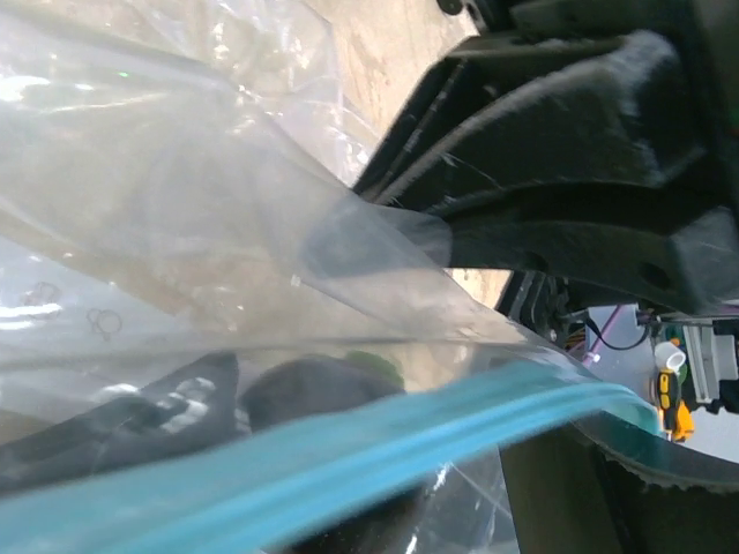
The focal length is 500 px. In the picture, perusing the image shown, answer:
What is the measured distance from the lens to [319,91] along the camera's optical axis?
0.232 metres

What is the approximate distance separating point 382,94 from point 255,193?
0.123 metres

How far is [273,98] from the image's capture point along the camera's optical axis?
21.1 centimetres

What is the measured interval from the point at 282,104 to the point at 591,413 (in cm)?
17.7

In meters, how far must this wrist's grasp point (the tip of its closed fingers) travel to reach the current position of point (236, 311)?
0.050

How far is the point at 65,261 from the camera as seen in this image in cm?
14.1

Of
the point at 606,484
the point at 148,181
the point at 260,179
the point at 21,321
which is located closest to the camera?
the point at 606,484

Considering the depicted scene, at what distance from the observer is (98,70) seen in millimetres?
155

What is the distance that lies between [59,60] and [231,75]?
63 millimetres

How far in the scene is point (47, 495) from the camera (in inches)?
2.60

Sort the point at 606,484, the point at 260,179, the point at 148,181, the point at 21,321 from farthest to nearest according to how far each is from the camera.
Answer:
the point at 260,179, the point at 148,181, the point at 21,321, the point at 606,484

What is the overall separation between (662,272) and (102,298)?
143 mm

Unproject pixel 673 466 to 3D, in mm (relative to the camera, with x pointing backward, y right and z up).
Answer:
(-66, 41, -26)

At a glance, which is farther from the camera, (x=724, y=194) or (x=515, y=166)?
(x=515, y=166)

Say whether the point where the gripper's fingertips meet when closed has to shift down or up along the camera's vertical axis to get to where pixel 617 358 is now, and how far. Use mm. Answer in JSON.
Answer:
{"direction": "down", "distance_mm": 77}

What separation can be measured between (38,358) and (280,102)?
0.443ft

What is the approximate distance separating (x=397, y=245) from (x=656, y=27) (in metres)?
0.086

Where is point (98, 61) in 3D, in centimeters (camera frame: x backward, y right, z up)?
(-15.5, -8.3, 6.6)

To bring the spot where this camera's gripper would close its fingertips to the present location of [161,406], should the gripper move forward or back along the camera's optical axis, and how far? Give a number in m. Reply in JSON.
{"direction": "back", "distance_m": 0.048}

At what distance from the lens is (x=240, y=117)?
0.189 m

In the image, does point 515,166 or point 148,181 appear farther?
point 148,181

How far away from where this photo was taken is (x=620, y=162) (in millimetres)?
81

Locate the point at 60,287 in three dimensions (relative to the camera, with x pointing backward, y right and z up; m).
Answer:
(-0.138, -0.084, -0.003)

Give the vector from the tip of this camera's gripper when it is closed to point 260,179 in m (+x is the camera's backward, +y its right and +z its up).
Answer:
(-0.036, -0.038, 0.061)

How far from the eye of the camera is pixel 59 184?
141 mm

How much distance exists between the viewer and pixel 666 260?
89mm

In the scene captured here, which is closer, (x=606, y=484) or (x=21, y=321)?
(x=606, y=484)
